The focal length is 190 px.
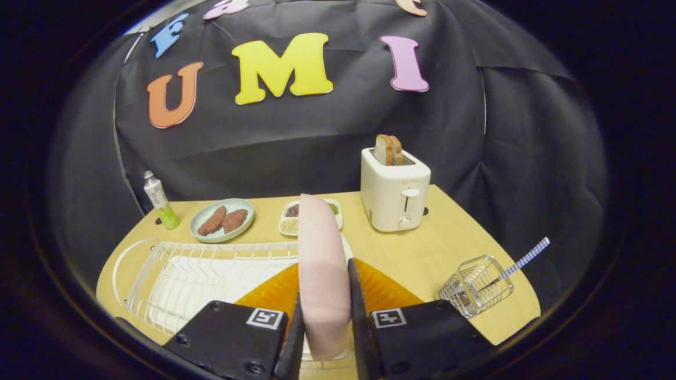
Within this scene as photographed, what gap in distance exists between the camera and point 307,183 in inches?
26.59

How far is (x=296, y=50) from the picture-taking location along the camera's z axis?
17.54 inches

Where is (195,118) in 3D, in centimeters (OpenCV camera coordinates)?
(-51.7, -30.0, 48.7)

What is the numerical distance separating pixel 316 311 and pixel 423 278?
303mm

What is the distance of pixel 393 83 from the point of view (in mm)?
541

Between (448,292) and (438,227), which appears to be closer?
(448,292)

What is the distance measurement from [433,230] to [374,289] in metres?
0.401

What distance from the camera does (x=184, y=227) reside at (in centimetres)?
43.9

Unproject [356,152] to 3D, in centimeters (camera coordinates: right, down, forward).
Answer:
(6.4, -15.1, 64.7)

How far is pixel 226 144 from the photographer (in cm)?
56.1

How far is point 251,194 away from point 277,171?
15.0 centimetres

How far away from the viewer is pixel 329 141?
0.617m

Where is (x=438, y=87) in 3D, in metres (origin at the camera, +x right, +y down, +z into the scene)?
(0.405, -0.465, 0.554)

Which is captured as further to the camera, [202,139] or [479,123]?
[479,123]

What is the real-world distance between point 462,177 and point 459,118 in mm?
323

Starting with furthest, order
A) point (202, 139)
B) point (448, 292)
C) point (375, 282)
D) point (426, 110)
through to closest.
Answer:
point (426, 110)
point (202, 139)
point (448, 292)
point (375, 282)

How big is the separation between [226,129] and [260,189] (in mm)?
286

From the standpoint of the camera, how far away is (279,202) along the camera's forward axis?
59.8 cm

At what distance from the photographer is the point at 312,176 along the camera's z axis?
66.6cm

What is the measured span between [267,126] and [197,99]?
0.324 m

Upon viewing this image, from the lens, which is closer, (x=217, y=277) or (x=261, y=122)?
(x=217, y=277)

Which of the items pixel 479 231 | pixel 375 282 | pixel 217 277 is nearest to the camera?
pixel 375 282

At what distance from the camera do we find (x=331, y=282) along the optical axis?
0.318 ft
